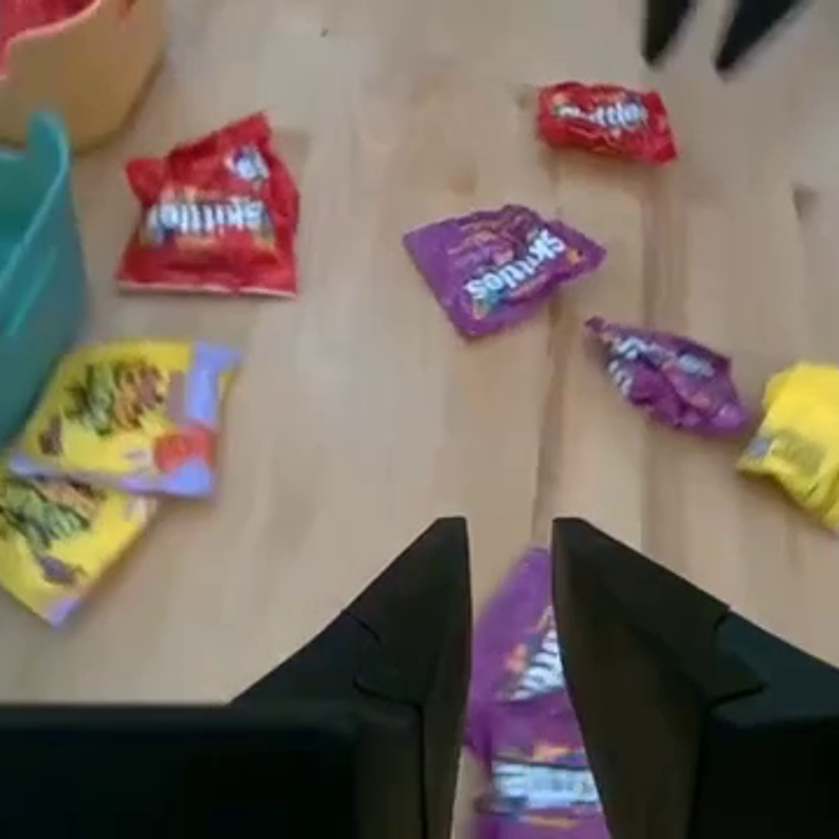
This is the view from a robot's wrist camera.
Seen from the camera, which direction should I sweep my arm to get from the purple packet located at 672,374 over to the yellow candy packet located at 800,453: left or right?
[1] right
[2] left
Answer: [1] right
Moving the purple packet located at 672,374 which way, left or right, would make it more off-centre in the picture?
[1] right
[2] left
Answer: [1] right
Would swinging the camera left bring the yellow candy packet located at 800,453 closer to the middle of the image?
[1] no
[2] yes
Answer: [1] no
